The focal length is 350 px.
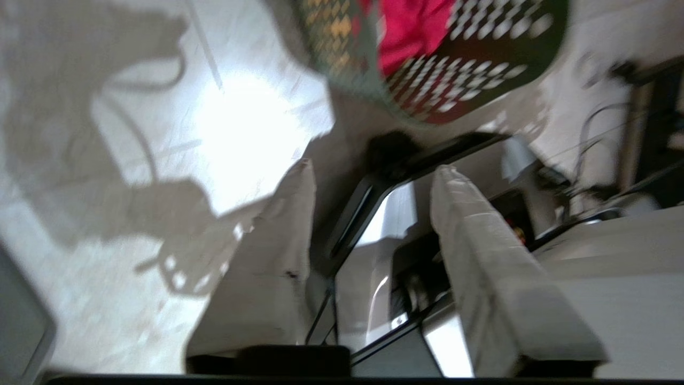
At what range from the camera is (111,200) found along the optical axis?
61.2 centimetres

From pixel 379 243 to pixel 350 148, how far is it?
0.27 m

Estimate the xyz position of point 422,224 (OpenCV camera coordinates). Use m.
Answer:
(0.133, 0.046, 0.563)

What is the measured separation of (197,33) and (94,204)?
347mm

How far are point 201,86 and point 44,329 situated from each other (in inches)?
20.59

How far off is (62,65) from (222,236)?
383mm

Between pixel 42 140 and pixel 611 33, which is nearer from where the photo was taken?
pixel 42 140

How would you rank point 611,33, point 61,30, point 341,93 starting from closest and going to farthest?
1. point 61,30
2. point 341,93
3. point 611,33

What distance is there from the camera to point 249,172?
26.97 inches

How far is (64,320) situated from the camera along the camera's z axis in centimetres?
64.7

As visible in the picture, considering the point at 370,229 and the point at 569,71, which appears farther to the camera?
the point at 569,71

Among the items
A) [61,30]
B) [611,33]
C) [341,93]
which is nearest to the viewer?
[61,30]

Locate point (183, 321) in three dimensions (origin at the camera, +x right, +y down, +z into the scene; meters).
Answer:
(-0.335, 0.266, 0.732)

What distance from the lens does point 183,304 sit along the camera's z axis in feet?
2.37

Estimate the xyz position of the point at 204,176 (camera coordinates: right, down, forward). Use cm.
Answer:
(-26.0, -3.8, 65.7)

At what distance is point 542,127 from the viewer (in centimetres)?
90.2

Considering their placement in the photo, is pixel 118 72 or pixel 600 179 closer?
pixel 118 72

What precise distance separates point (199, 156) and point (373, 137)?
0.36 m

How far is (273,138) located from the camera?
2.237 feet

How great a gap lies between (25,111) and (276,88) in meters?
0.39

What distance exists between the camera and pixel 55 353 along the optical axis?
663mm

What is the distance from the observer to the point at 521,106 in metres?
0.86

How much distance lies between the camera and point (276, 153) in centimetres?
69.3
